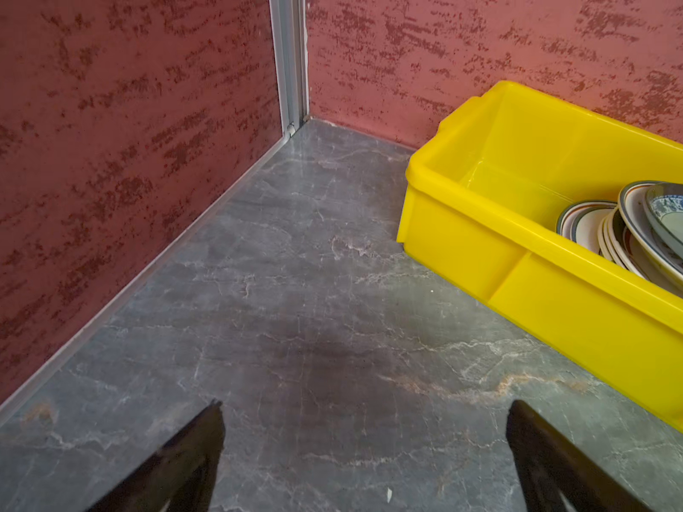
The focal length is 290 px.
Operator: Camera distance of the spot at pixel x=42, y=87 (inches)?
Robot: Depth: 8.0 in.
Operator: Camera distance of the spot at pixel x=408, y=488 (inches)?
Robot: Depth: 7.0 in.
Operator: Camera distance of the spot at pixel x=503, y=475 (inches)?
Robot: Depth: 7.1 in.
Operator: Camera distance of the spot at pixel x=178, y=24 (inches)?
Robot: Depth: 10.7 in.
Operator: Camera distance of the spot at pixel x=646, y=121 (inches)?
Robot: Depth: 12.0 in.
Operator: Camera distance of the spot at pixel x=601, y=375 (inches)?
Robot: Depth: 8.4 in.
